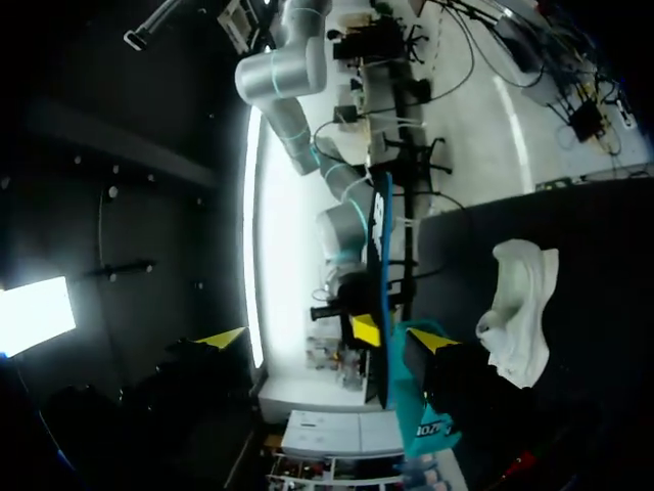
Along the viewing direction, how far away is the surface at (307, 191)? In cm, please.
About 326 centimeters from the camera.
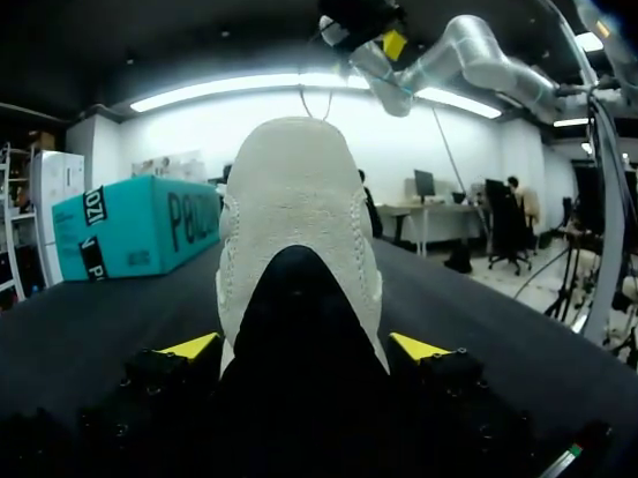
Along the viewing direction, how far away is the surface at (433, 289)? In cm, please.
About 23 centimeters from the camera.
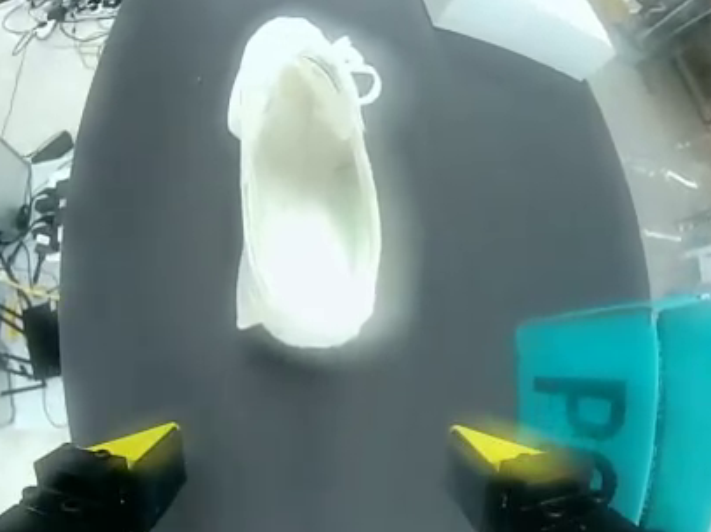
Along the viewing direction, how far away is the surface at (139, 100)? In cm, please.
About 28 centimeters from the camera.
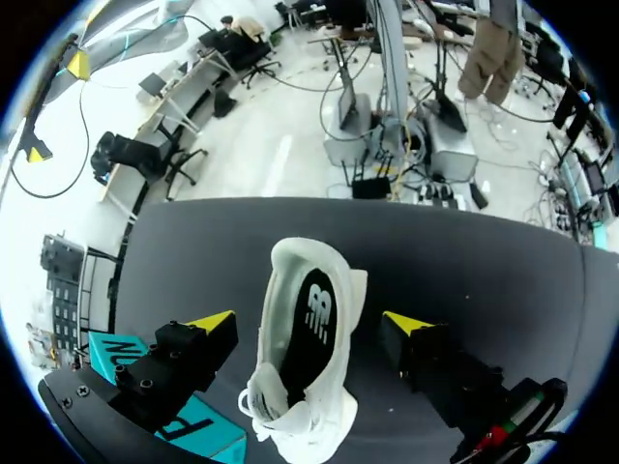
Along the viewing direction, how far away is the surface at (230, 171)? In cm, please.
About 162 centimeters from the camera.
